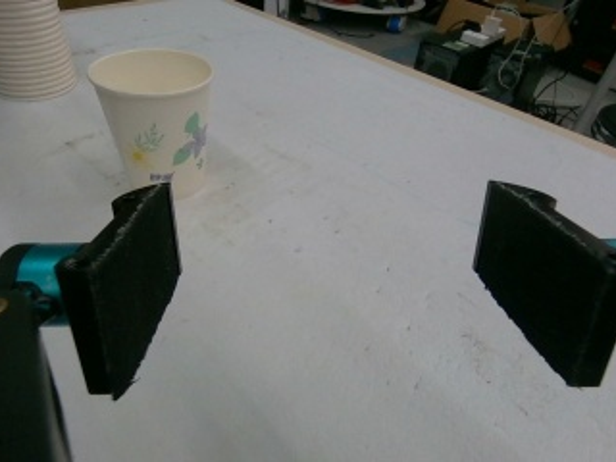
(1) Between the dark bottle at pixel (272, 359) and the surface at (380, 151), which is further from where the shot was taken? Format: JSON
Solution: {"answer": null}
